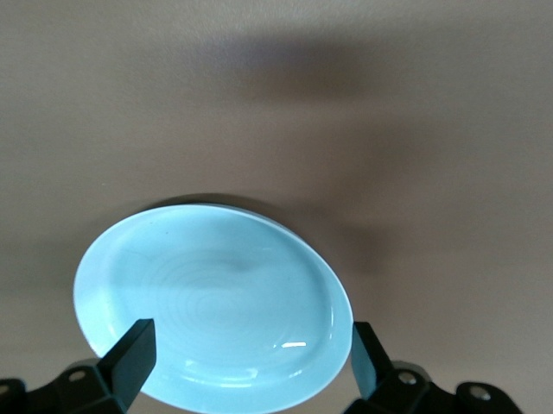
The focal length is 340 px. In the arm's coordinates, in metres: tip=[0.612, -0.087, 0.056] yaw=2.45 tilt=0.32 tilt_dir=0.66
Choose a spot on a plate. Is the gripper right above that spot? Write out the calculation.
Plate: at (251, 310)
Where the gripper would land: (267, 264)
Offset right in the image: about -0.012 m
Offset up in the image: about -0.041 m
Image right, in the arm's axes = (cos(yaw), sin(yaw)) = (cos(2.45), sin(2.45)) = (-0.770, 0.638)
Image up, in the arm's axes = (-sin(yaw), cos(yaw)) = (-0.638, -0.770)
Move = offset right * image right + offset up * image up = -0.012 * (-0.770, 0.638) + (-0.041) * (-0.638, -0.770) = (0.035, 0.024) m
New position = tip + move = (0.612, -0.087) + (0.035, 0.024) = (0.647, -0.063) m
Length of the move = sqrt(0.035^2 + 0.024^2) = 0.042 m
Lined up (within 0.02 m)? 0.042 >= 0.02, so no
